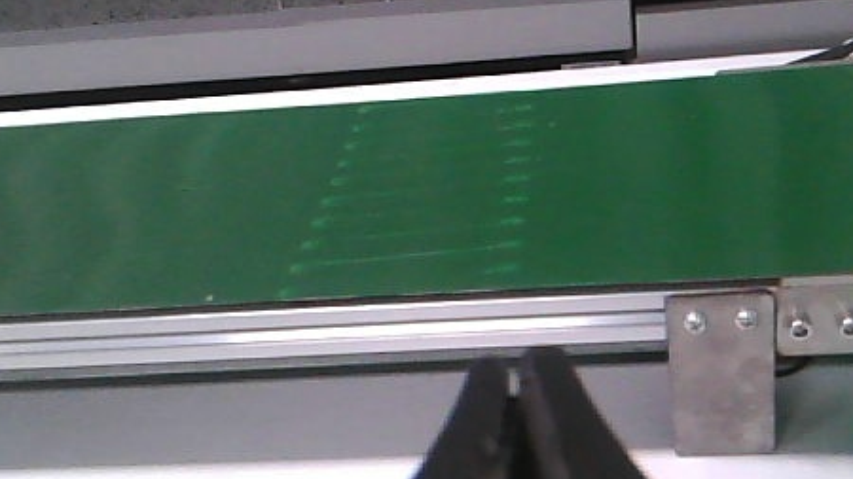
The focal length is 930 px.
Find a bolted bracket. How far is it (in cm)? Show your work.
Pixel: (719, 332)
Endpoints: (671, 376), (773, 369)
Apparent size = √((773 − 671)² + (376 − 369)²) = 102 px
True size ≈ 3.3 cm
Depth = focal length × true size / apparent size = 930 × 3.3 / 102 = 30.1 cm
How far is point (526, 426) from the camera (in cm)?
9.3
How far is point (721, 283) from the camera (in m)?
0.294
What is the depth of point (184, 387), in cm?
38.6
